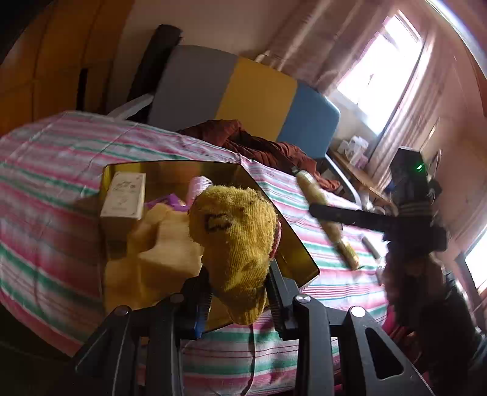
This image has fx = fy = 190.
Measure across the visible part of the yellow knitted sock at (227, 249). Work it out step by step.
Physical size ≈ 5.8 cm
Edge pixels: (220, 299), (237, 188)
Size in the image = √((237 − 220)² + (299 − 188)²) = 112 px
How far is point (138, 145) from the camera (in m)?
0.41
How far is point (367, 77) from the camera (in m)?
1.03
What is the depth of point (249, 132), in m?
1.01
